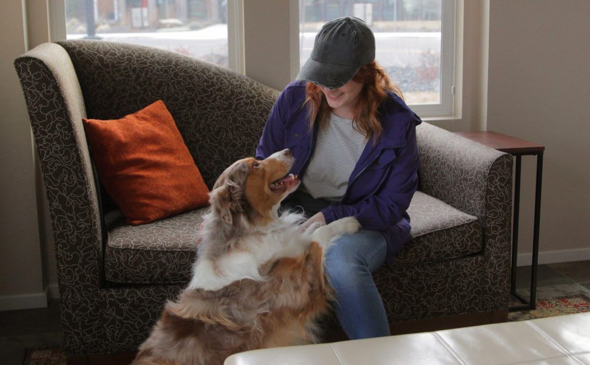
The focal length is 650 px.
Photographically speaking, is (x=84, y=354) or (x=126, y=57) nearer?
(x=84, y=354)

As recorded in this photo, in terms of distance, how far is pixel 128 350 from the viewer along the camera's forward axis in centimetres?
232

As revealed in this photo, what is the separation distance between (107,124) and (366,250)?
114 centimetres

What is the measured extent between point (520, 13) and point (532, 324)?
2.13 m

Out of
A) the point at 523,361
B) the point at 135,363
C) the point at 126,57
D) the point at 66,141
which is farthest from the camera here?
the point at 126,57

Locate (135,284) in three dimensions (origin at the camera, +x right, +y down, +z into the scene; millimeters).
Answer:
(-561, 358, 2291)

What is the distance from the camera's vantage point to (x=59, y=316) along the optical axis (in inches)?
113

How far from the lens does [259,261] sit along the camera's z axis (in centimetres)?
194

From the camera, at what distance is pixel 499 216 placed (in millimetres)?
2492

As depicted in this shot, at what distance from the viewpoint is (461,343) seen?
147 centimetres

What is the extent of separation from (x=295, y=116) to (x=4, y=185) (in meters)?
1.43

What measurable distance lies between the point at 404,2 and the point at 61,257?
7.06ft

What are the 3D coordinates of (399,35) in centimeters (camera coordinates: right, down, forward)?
(55, -77, 343)

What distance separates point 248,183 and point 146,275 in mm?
575

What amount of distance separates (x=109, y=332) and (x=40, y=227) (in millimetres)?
910

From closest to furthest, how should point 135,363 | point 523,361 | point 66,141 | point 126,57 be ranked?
point 523,361 < point 135,363 < point 66,141 < point 126,57

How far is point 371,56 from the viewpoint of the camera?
212 cm

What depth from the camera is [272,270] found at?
195 centimetres

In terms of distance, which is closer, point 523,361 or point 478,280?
point 523,361

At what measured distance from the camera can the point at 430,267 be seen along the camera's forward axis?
2441 mm

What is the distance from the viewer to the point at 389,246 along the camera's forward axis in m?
2.26

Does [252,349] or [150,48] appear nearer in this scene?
[252,349]

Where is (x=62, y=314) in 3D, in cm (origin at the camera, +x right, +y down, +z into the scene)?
(-81, 46, 228)
